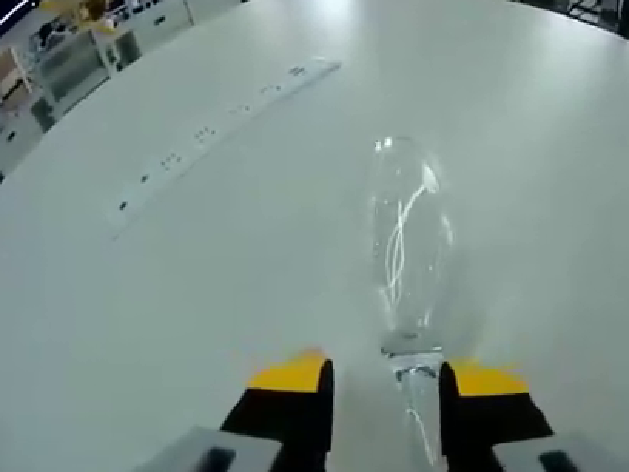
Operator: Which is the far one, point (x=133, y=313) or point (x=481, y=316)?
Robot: Point (x=133, y=313) is more distant.
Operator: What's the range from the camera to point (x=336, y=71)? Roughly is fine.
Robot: Its depth is about 32 centimeters.
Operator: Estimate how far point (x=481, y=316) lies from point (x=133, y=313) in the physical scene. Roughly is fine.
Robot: Around 22 centimeters, point to point.
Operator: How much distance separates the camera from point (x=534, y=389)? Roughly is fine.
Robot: That's 11 centimeters.
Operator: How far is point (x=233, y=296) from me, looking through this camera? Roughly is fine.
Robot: Point (x=233, y=296) sits about 19 centimeters away.
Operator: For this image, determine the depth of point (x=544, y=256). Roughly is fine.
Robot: It's about 15 centimeters away.
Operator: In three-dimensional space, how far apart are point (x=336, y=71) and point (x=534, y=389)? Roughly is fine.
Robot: Straight line: 34 centimeters.
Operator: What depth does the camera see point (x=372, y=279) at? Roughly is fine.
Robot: It's 17 centimeters away.
